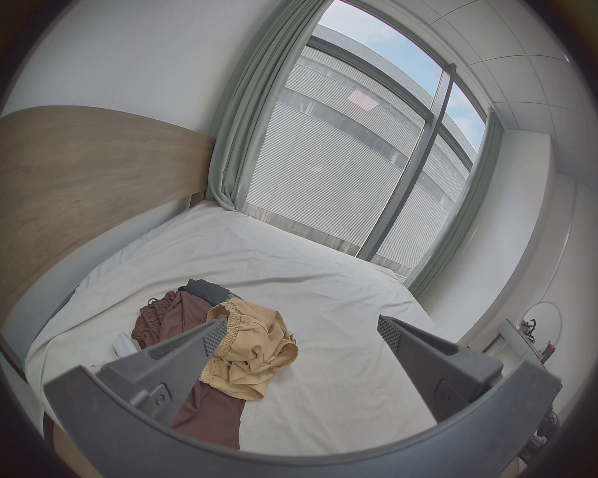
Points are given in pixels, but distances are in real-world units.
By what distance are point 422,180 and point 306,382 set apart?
1.812 metres

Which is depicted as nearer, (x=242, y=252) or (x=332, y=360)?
(x=332, y=360)

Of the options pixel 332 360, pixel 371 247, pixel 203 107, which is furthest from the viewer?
pixel 371 247

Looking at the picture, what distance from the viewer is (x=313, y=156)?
1.257 m

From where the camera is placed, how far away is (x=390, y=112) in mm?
1122

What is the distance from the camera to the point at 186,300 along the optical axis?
0.373 metres

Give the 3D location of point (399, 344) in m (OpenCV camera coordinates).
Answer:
(0.054, 0.056, 0.068)

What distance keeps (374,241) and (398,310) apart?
769mm

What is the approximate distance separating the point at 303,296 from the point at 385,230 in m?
1.163

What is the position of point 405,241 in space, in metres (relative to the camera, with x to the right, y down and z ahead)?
(1.152, 0.030, 1.547)

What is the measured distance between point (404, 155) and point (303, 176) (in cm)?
103.1

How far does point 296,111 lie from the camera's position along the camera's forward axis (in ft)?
3.568

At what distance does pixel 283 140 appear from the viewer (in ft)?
3.870

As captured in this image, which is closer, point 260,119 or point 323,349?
point 323,349

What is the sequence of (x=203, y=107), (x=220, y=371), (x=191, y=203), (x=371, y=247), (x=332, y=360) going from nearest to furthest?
1. (x=220, y=371)
2. (x=332, y=360)
3. (x=203, y=107)
4. (x=191, y=203)
5. (x=371, y=247)

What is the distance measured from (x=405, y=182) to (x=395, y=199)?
7.49 inches

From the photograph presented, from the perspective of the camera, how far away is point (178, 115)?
1.790ft

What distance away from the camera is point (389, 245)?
5.066 ft

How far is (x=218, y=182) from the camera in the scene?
1049 mm

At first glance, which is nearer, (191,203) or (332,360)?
(332,360)

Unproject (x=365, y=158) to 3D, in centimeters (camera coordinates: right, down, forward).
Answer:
(59.8, -72.4, 129.1)

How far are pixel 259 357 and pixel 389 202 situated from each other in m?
1.653

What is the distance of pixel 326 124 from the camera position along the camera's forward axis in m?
1.149
